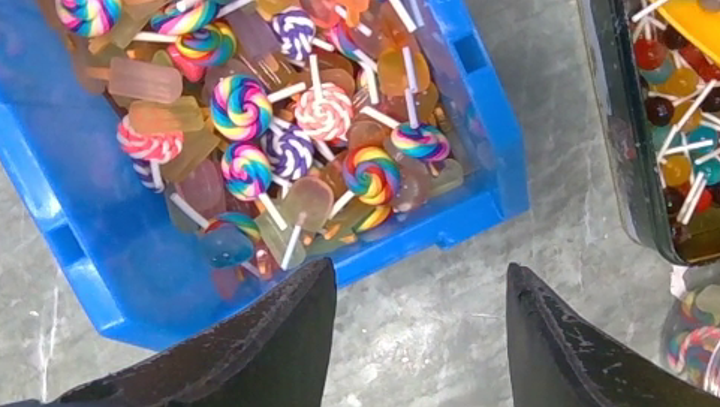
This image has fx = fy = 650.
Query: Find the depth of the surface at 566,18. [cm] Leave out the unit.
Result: 30.6
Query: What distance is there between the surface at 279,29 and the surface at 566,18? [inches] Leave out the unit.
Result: 5.4
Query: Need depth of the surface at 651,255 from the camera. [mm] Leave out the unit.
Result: 319
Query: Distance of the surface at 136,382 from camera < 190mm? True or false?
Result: True.
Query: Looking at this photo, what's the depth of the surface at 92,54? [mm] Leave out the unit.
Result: 269
